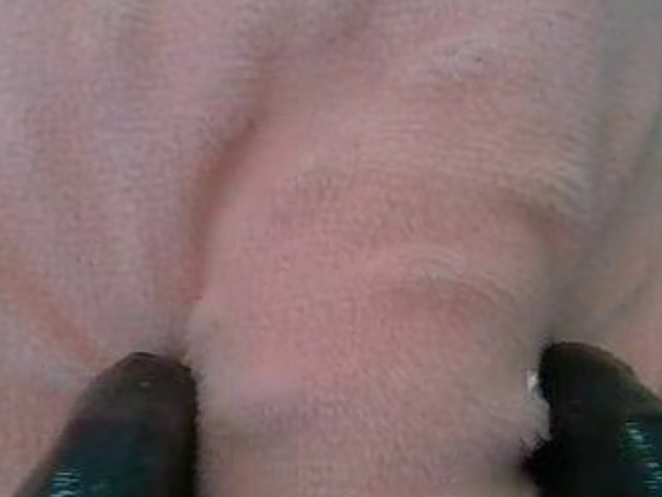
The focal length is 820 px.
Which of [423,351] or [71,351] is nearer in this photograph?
[423,351]

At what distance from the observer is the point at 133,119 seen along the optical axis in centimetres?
9.8

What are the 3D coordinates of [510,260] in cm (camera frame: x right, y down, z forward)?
(1.8, 0.1, 8.2)

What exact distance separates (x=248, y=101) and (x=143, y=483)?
47mm

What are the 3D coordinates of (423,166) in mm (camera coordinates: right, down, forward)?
(10, -8, 86)

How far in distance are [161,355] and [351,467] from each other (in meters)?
0.033

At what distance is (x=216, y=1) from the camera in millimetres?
98

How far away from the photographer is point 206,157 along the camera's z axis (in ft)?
0.314

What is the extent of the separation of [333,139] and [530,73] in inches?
0.86

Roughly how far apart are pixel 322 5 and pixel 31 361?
0.053 meters

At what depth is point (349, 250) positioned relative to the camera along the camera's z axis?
0.271 ft

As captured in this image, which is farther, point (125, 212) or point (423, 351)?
point (125, 212)

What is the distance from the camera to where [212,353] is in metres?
0.084

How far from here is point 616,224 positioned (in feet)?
0.324

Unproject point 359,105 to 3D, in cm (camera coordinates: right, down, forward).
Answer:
(0.3, -1.6, 9.2)

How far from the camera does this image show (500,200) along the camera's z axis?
85 millimetres

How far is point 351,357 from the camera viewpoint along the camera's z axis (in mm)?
76

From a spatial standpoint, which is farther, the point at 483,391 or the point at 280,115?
the point at 280,115

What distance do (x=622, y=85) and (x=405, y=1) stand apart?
27 millimetres

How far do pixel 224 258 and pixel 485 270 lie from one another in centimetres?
2.9

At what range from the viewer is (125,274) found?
96 millimetres
